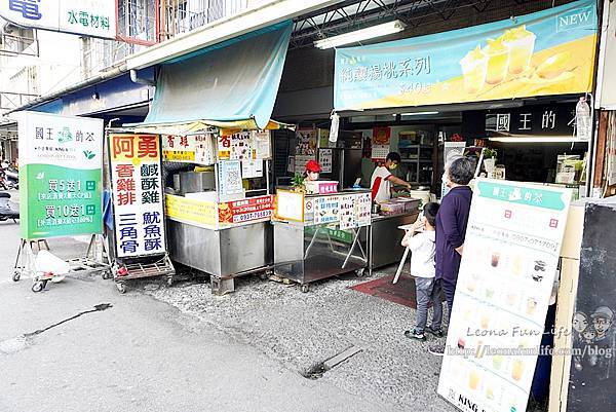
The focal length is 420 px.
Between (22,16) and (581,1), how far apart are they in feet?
25.9

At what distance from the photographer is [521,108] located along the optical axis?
19.6ft

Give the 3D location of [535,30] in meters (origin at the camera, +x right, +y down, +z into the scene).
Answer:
(2.28, -1.76, 4.22)

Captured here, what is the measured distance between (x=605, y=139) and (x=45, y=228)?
7.33 metres

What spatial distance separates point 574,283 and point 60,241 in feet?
34.7

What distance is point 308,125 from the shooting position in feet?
31.3

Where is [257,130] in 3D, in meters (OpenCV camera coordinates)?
(-0.77, -1.14, 6.41)

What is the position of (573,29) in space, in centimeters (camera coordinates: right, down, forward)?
(249, -165, 395)

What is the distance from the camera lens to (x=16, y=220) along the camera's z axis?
41.7 feet

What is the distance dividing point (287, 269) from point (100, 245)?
3.56 m

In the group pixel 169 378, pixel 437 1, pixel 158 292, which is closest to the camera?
pixel 169 378

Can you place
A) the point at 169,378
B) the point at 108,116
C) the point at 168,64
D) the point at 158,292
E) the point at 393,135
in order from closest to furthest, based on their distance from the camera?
the point at 169,378 < the point at 158,292 < the point at 168,64 < the point at 393,135 < the point at 108,116

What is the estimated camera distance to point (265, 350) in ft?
14.8

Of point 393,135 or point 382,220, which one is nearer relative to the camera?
point 382,220

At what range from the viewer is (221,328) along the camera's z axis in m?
5.08

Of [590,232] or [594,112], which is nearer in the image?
[590,232]

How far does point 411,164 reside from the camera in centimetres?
996

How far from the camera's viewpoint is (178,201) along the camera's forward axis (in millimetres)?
6816

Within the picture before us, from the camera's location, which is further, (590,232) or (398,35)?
(398,35)

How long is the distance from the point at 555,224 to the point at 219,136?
444 centimetres

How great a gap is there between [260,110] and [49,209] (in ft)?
11.8

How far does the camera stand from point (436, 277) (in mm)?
4465

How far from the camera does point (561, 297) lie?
3.04 m
